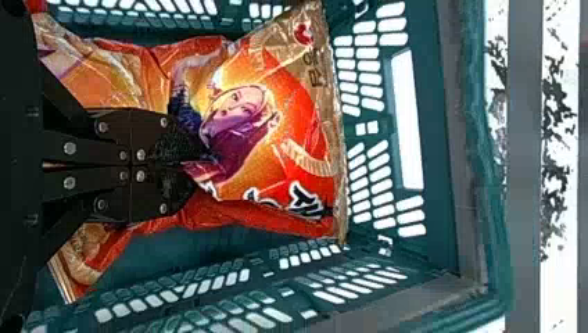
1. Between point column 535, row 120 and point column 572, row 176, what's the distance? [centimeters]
51.7
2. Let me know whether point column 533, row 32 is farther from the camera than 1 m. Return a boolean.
True
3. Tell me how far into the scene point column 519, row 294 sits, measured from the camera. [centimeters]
167.6
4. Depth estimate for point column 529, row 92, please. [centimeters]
170.2
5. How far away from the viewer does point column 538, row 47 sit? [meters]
1.737
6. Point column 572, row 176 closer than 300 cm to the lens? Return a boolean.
True
